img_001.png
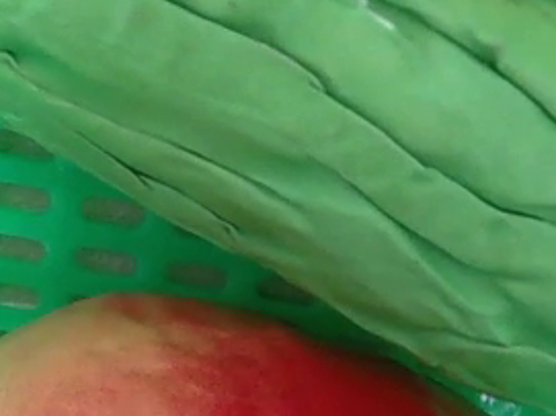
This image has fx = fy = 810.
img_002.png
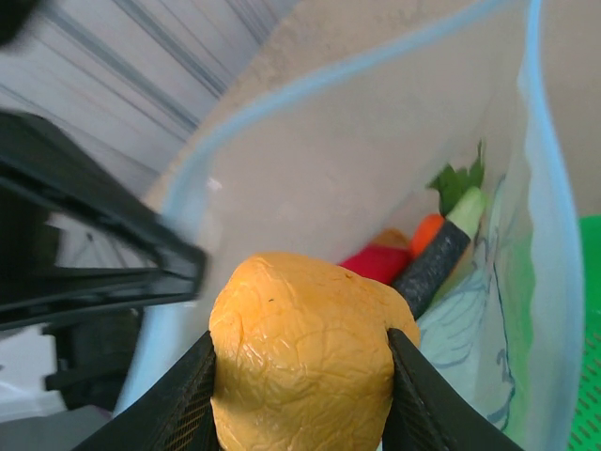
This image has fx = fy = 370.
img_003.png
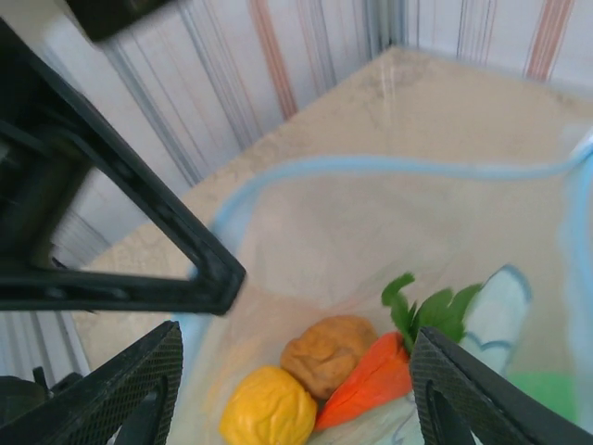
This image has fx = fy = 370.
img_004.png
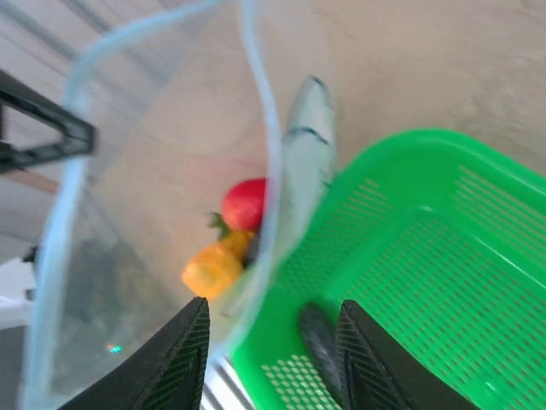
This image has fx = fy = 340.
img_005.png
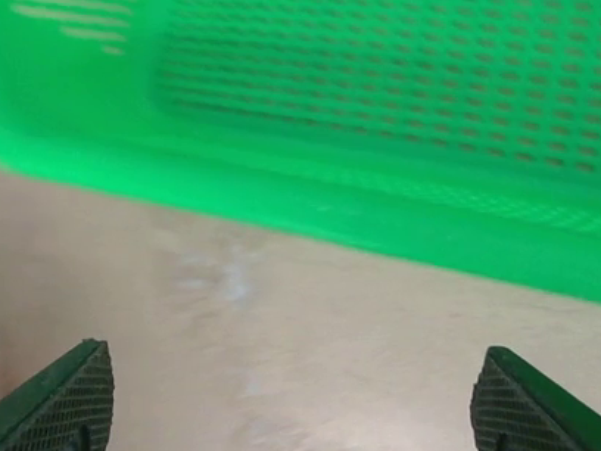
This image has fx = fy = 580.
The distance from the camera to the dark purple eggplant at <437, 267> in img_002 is 0.24 m.
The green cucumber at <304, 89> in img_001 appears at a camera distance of 0.07 m.
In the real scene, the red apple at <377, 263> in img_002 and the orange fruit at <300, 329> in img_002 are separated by 0.19 m, point to point.
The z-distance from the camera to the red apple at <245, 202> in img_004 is 0.33 m.
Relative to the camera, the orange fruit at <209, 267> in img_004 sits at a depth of 0.30 m.
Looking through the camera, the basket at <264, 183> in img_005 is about 0.18 m away.
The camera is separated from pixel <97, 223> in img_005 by 0.30 m.
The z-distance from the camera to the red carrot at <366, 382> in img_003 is 0.27 m.
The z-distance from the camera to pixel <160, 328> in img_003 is 0.09 m.
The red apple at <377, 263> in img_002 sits 0.26 m from the camera.
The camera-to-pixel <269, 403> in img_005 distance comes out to 0.27 m.
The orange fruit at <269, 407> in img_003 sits 0.28 m from the camera.
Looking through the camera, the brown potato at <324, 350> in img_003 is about 0.31 m away.
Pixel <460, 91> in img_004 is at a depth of 0.37 m.
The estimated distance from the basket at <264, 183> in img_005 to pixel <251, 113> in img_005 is 0.11 m.
